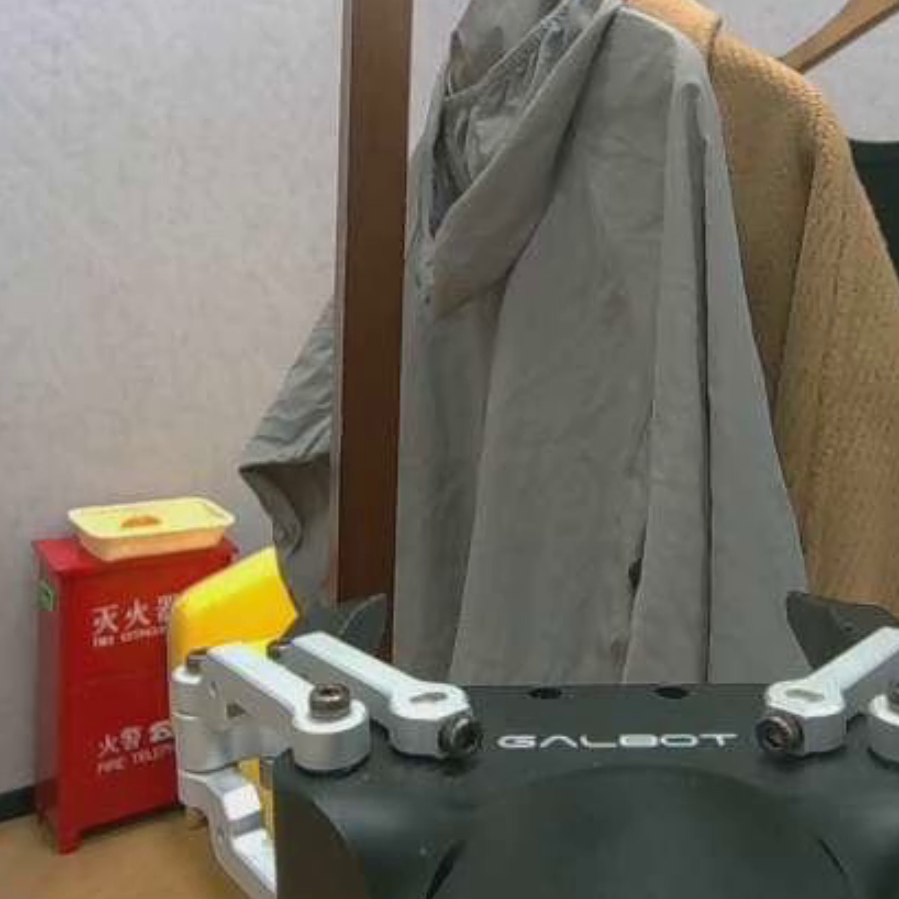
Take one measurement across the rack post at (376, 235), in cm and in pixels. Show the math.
Real size ≈ 4.5 cm
Opposite edges: (337, 234), (403, 237)
Size in pixels = √((403 - 337)² + (237 - 234)²) = 66 px
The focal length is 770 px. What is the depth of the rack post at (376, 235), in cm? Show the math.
Distance from the camera = focal length × real size / size in pixels = 770 × 4.5 / 66 = 52.5 cm
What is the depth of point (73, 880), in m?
1.325
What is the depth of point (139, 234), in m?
1.556
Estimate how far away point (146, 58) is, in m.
1.547
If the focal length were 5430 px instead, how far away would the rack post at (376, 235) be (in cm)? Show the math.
Distance from the camera = focal length × real size / size in pixels = 5430 × 4.5 / 66 = 370.2 cm
